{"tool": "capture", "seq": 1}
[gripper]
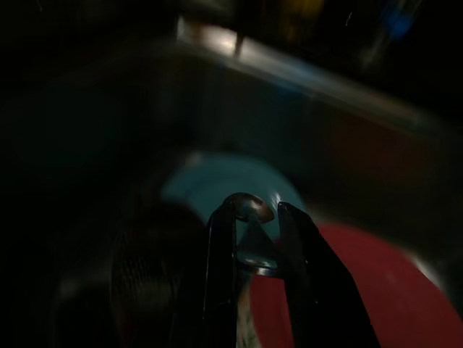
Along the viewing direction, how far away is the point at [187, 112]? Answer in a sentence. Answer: From where the picture was taken, the point at [187, 112] is about 16.4 inches away.
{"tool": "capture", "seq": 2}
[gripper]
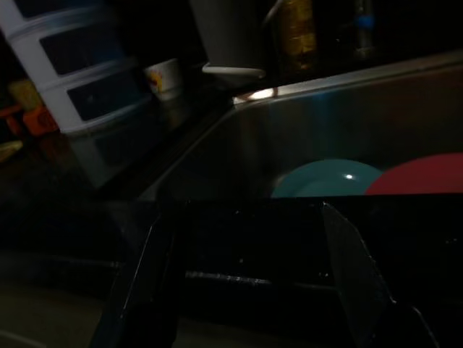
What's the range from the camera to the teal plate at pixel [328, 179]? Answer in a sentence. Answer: Seen from the camera, the teal plate at pixel [328, 179] lies at a depth of 20.7 inches.
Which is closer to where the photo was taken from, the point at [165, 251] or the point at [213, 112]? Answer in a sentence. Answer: From the camera's viewpoint, the closer of the point at [165, 251] and the point at [213, 112] is the point at [165, 251].
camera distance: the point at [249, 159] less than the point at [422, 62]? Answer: nope
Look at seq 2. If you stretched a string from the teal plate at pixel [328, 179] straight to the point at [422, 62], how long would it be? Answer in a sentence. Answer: The distance separating the teal plate at pixel [328, 179] and the point at [422, 62] is roughly 9.0 inches.
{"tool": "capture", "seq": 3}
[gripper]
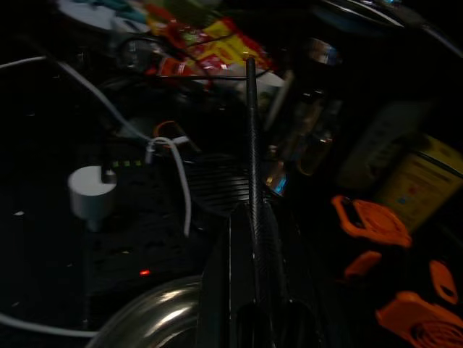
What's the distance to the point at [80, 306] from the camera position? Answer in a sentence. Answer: The scene depth at the point at [80, 306] is 9.0 inches.
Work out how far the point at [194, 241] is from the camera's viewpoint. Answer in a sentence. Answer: Relative to the camera, the point at [194, 241] sits at a depth of 11.7 inches.
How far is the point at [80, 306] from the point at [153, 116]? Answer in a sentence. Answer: The Euclidean distance from the point at [80, 306] to the point at [153, 116] measures 11.4 inches.
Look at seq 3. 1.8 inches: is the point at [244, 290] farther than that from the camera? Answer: yep
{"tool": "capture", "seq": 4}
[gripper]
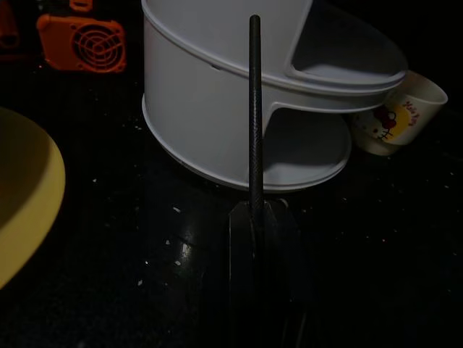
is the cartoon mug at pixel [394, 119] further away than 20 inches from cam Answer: nope
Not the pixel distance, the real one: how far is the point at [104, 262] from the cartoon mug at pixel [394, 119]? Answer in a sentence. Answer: A string stretched from the point at [104, 262] to the cartoon mug at pixel [394, 119] would measure 12.1 inches.
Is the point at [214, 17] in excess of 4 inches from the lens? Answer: yep
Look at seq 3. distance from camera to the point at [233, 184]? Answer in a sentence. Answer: From where the picture was taken, the point at [233, 184] is about 14.5 inches away.
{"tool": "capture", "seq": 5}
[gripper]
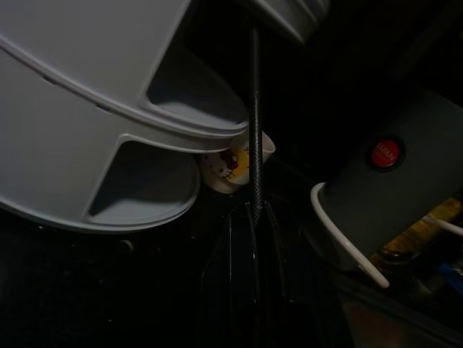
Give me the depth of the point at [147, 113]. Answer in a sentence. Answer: The distance between the lens and the point at [147, 113] is 6.4 inches.
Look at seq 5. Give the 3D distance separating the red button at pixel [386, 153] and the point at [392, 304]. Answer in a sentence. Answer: Between the red button at pixel [386, 153] and the point at [392, 304], the distance is 9.6 inches.
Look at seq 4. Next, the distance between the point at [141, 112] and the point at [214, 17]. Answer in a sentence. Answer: Going straight from the point at [141, 112] to the point at [214, 17] covers 6.3 inches.
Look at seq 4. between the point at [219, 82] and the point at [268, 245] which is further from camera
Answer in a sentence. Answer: Out of the point at [219, 82] and the point at [268, 245], the one further from the camera is the point at [219, 82].
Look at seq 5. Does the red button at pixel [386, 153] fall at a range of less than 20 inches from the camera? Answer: yep
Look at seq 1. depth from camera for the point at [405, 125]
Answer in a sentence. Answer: Along the camera's viewing axis, the point at [405, 125] is 13.4 inches out.
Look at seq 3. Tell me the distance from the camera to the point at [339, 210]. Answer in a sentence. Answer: The camera sees the point at [339, 210] at a depth of 12.5 inches.
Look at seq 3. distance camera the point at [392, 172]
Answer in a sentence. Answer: The point at [392, 172] lies at roughly 14.9 inches from the camera.
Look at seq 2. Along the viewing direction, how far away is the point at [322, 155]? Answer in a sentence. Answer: Judging by eye, the point at [322, 155] is 21.9 inches from the camera.
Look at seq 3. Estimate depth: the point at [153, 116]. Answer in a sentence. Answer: Looking through the camera, the point at [153, 116] is about 17.8 inches away.
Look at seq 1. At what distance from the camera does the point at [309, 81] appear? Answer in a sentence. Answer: Looking through the camera, the point at [309, 81] is about 14.3 inches away.
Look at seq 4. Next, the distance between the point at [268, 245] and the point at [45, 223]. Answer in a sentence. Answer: Measured in 3D, the distance from the point at [268, 245] to the point at [45, 223] is 6.6 inches.
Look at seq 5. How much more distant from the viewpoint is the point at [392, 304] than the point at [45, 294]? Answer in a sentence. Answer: Taking the point at [45, 294] as the reference, the point at [392, 304] is farther away by 10.6 inches.
